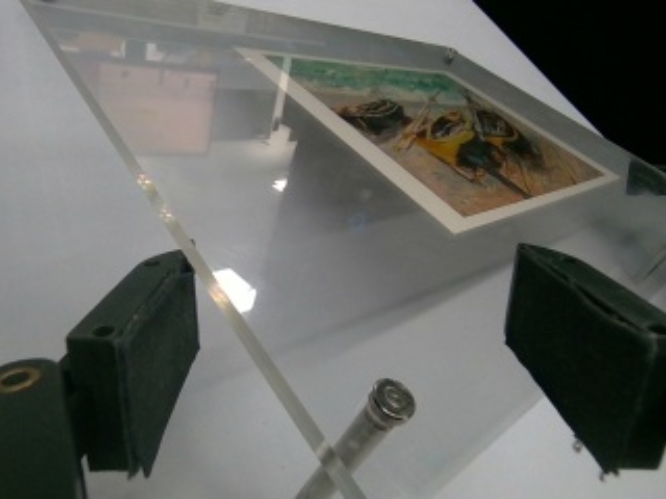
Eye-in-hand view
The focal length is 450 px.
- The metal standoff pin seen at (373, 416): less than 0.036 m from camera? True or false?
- false
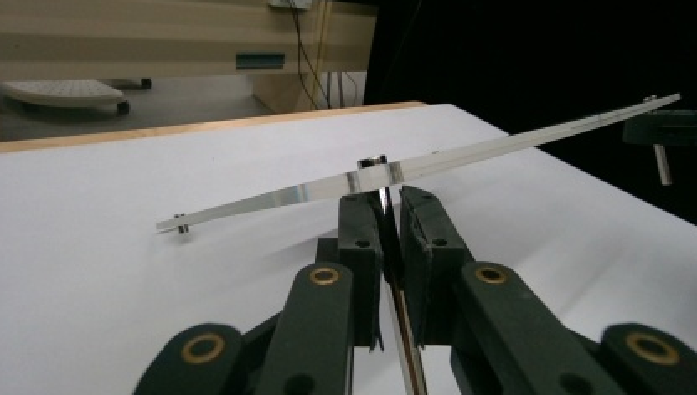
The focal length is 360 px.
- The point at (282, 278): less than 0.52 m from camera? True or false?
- true
